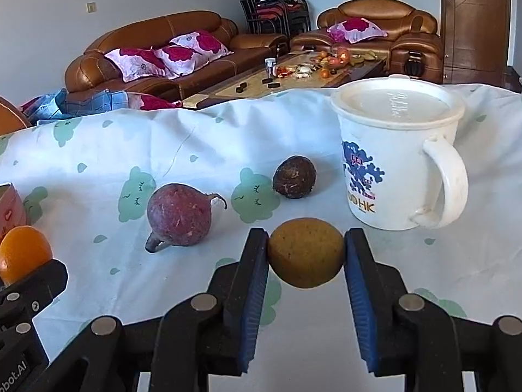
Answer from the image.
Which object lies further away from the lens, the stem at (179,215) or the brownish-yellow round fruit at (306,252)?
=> stem
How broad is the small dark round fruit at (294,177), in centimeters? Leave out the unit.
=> 3.7
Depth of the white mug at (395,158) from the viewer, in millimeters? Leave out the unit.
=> 216
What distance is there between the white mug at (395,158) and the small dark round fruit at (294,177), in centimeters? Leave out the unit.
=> 10.4
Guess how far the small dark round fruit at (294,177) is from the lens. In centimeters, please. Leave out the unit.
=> 29.3
